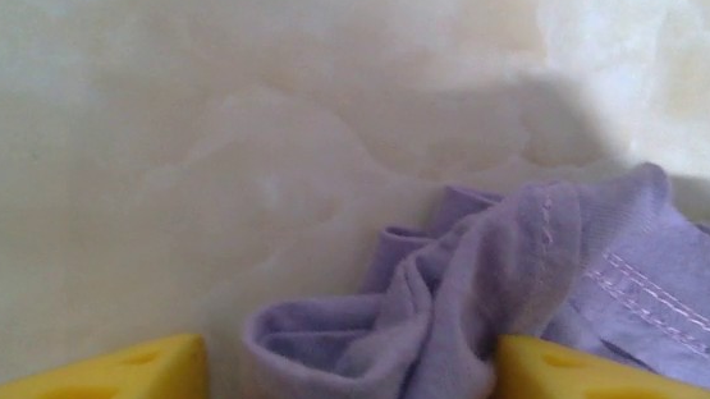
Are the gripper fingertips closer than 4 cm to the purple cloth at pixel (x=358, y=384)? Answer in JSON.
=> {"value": true}
